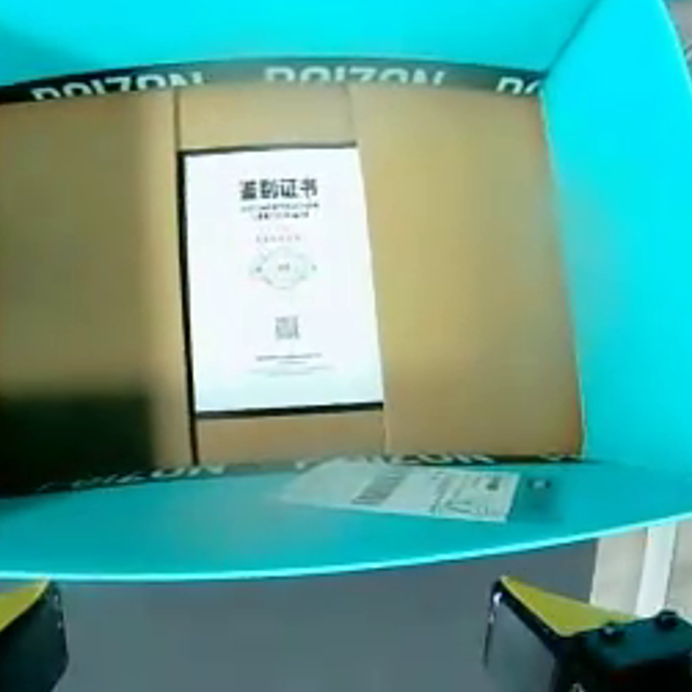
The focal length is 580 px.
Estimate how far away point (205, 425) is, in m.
0.349
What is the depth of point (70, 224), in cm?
34.4
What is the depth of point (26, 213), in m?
0.342
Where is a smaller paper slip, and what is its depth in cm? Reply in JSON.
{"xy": [403, 483], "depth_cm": 27.4}
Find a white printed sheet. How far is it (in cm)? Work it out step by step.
Location: (285, 279)
Endpoints: (272, 147), (288, 411)
Apparent size = sqrt((288 - 272)^2 + (411 - 147)^2) = 264 px
True size ≈ 16.7 cm
Depth = focal length * true size / apparent size = 580 * 16.7 / 264 = 36.7 cm
